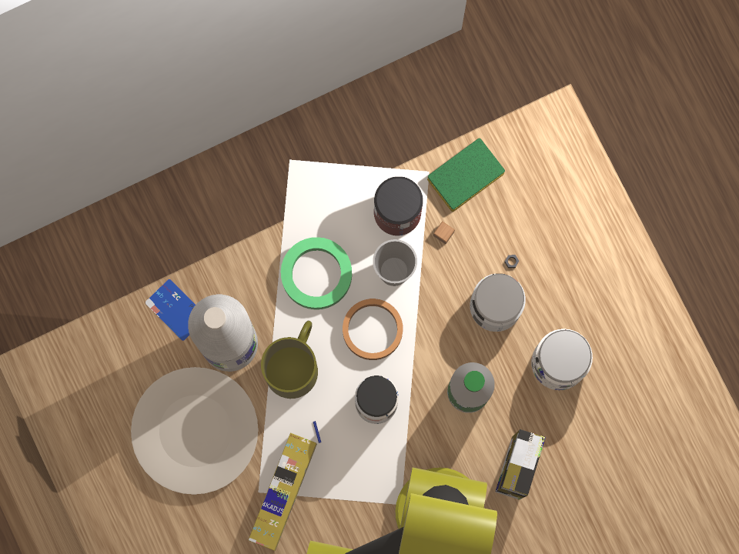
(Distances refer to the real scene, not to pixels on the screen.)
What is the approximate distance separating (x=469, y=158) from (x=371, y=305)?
0.28 metres

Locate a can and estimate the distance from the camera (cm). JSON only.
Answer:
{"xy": [398, 205], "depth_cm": 301.6}

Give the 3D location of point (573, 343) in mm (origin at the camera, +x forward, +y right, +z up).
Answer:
(2991, 305, -100)

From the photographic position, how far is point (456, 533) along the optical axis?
2.48 metres

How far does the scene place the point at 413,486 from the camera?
113.18 inches

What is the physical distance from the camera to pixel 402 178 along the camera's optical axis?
119.03 inches

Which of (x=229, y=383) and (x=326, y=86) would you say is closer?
(x=229, y=383)

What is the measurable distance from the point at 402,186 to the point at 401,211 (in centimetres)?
3.9

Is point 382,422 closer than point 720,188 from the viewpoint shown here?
Yes

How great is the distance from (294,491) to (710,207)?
126.5 centimetres

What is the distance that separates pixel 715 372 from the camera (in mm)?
3091

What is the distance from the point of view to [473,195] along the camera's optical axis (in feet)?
10.18

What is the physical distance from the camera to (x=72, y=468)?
10.062 feet

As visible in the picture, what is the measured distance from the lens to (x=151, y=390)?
306.9 centimetres

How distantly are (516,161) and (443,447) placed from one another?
1.517 feet

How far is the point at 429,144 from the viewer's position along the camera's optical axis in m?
3.92

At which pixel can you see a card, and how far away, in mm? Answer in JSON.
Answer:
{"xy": [172, 308], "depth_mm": 3103}

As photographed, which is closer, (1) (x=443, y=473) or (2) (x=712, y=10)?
(1) (x=443, y=473)

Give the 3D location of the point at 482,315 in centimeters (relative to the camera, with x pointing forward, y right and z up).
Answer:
(300.8, 17.0, -5.7)
